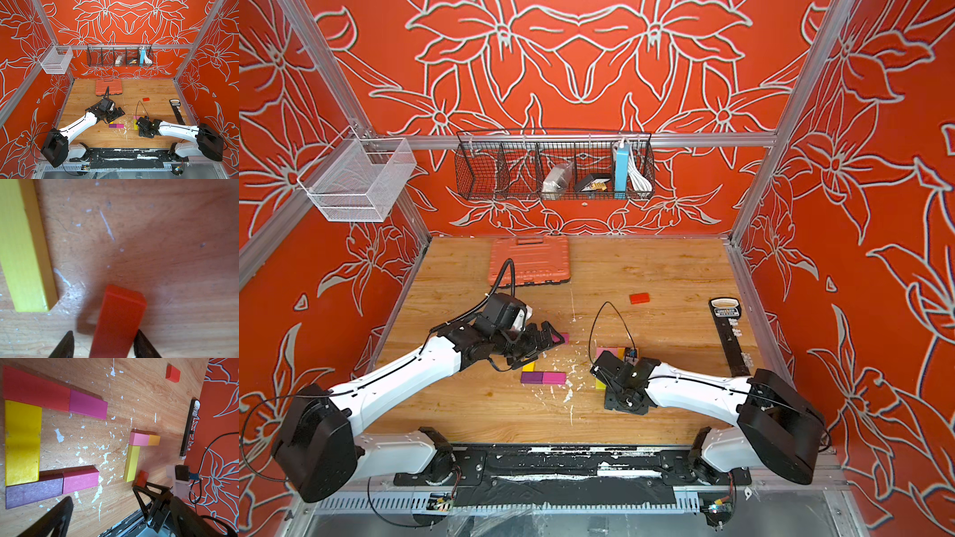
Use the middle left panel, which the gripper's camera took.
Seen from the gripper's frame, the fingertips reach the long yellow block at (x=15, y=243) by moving 2 in left, 3 in up and 1 in forward.
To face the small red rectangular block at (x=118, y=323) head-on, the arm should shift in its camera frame up.
